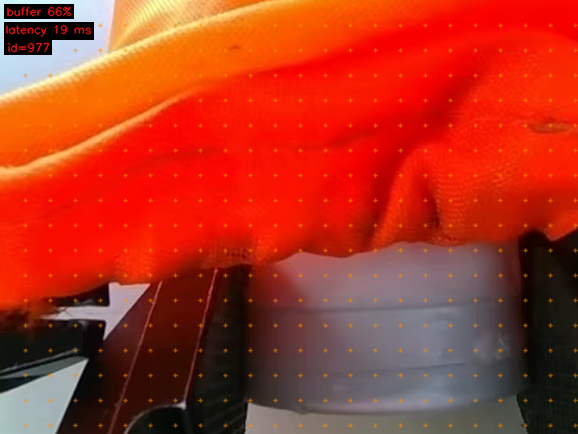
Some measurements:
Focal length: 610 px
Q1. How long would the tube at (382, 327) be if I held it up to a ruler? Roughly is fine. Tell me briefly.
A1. I'd put the tube at (382, 327) at 4 cm.

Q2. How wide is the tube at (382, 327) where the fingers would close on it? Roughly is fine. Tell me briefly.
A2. The tube at (382, 327): about 2 cm.

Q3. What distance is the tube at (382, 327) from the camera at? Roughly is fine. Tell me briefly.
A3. Estimated at 7 cm.

